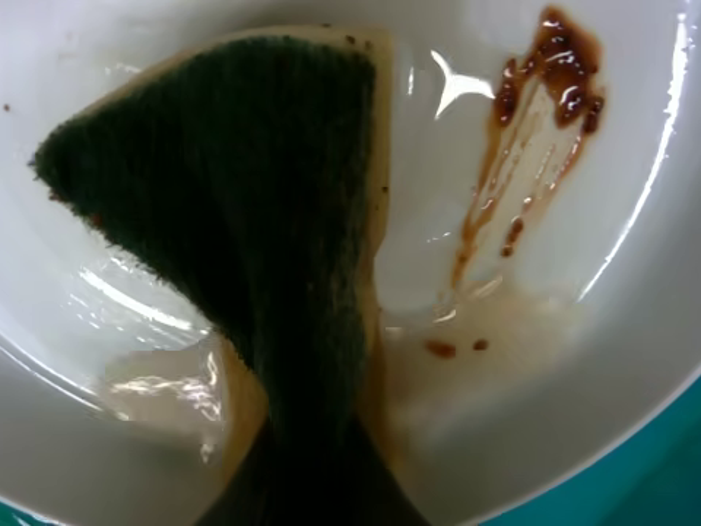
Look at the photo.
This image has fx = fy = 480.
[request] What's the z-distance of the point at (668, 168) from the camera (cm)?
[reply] 9.8 cm.
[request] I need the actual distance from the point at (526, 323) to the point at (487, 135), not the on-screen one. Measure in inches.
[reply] 1.6 in.
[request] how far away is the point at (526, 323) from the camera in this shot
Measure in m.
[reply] 0.107 m.
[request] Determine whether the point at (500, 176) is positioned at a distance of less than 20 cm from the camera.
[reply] Yes.
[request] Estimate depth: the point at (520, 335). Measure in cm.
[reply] 10.8 cm.
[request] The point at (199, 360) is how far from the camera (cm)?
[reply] 10.5 cm.
